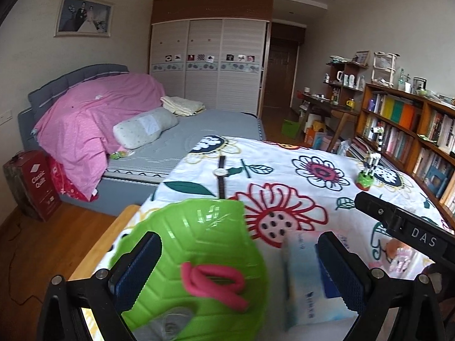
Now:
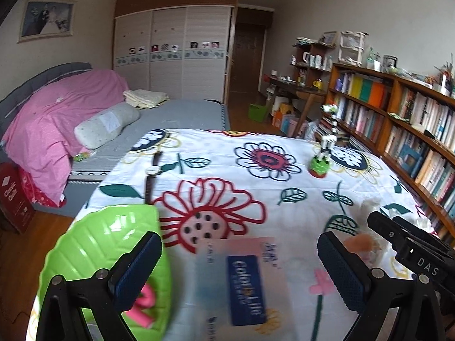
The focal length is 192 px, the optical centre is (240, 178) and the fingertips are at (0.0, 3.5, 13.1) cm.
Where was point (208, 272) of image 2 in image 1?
[302, 256]
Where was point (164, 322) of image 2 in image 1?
[260, 304]
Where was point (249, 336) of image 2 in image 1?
[338, 307]
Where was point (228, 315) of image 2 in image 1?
[322, 289]
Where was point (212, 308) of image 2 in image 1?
[309, 285]
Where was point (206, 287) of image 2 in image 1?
[302, 268]
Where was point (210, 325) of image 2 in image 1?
[309, 299]
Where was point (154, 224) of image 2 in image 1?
[241, 218]
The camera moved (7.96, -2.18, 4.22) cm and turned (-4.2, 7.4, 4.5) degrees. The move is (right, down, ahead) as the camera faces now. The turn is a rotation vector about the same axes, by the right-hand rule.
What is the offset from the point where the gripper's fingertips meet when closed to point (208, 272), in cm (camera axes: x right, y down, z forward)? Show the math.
Match in image 1: (302, 256)
Lens distortion: too large to triangulate
Estimated depth ≈ 16.6 cm
Right of the camera ≈ -3.1 cm
Down from the camera ≈ 9.1 cm
Offset = (right, down, depth) − fingertips = (-3.1, 9.1, 16.6) − (0.0, 3.5, 13.1) = (-3.1, 5.6, 3.5) cm
Between the fingers? no
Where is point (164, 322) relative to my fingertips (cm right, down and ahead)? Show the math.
Match in image 1: (260, 304)
Lens distortion: too large to triangulate
Estimated depth ≈ 12.2 cm
Right of the camera ≈ -6.7 cm
Down from the camera ≈ 12.7 cm
Offset = (right, down, depth) − fingertips = (-6.7, 12.7, 12.2) − (0.0, 3.5, 13.1) = (-6.7, 9.2, -0.9) cm
Between the fingers? no
